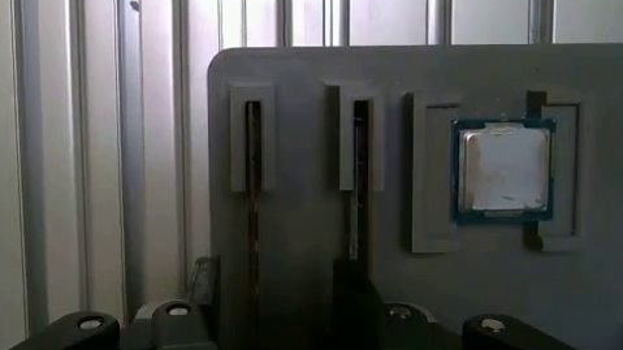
Question: How broad is the square CPU chip?
Answer: roughly 3.5 centimeters

Question: Tell me how far into the scene the square CPU chip sits, measured from the camera.
Answer: roughly 18.0 centimeters

